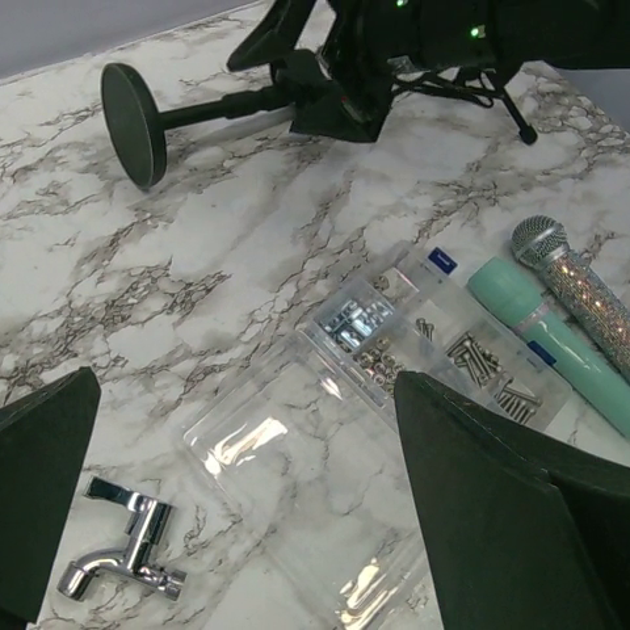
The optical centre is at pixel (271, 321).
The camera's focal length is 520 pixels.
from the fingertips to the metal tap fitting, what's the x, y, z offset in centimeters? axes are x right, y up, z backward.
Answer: (-9.6, -14.5, -20.3)
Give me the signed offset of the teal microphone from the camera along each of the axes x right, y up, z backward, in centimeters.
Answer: (26.1, -3.0, -45.4)
